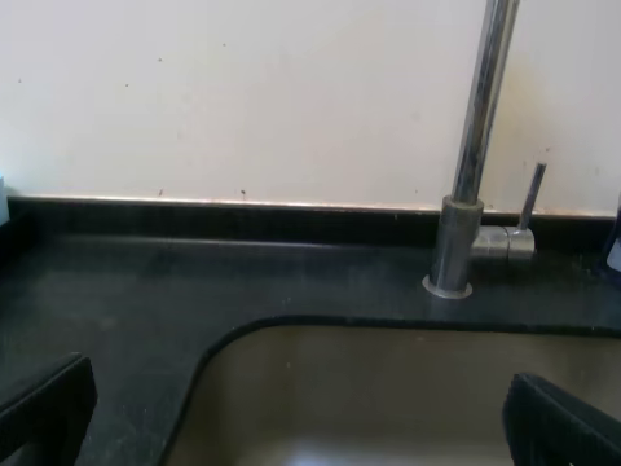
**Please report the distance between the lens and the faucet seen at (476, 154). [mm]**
Somewhere near 375 mm.

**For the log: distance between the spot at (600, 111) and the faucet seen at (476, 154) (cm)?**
It comes to 19.6 cm.

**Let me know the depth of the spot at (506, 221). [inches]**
19.3 in, roughly.

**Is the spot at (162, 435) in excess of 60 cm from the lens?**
No

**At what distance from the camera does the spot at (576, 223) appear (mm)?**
495 mm, roughly.

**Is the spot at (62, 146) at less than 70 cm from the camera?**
Yes

